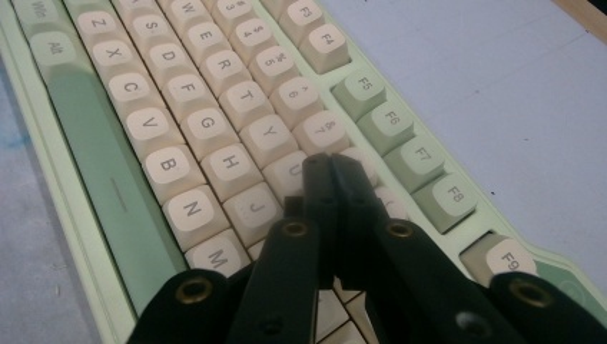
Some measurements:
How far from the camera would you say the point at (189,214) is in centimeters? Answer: Approx. 10.3 centimetres
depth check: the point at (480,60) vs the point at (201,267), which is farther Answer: The point at (480,60)
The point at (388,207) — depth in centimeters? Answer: Approx. 9.4 centimetres
